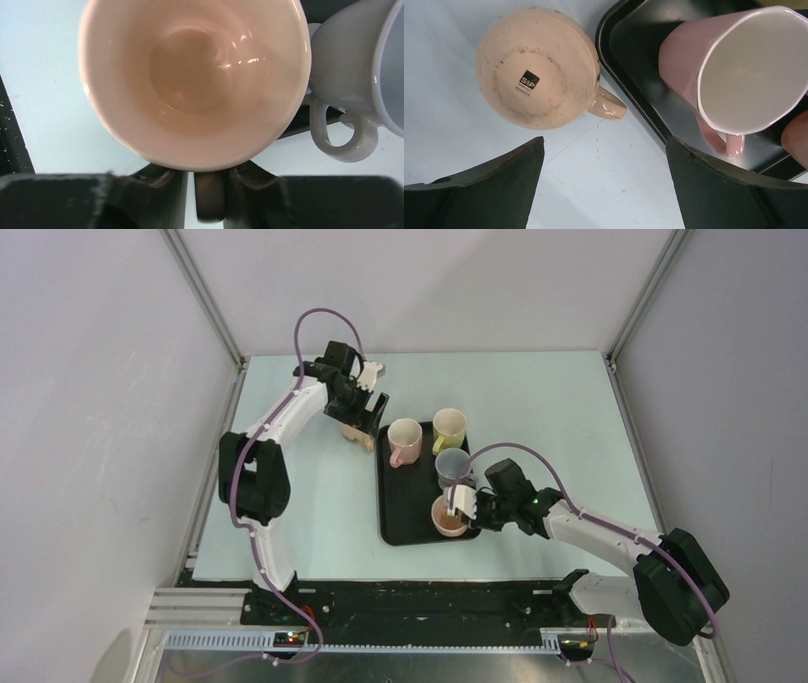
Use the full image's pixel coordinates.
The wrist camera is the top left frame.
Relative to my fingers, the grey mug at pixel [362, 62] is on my right.
